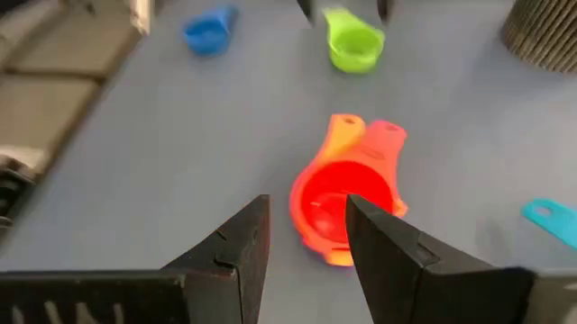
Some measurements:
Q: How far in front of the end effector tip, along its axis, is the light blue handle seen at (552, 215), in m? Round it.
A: 0.10 m
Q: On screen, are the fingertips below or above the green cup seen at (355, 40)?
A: Below
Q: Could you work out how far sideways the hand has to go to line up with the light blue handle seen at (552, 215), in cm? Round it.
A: Right 19 cm
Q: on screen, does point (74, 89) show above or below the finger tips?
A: Above
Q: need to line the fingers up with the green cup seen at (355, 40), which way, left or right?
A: Right
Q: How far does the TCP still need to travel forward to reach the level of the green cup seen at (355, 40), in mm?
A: 298 mm
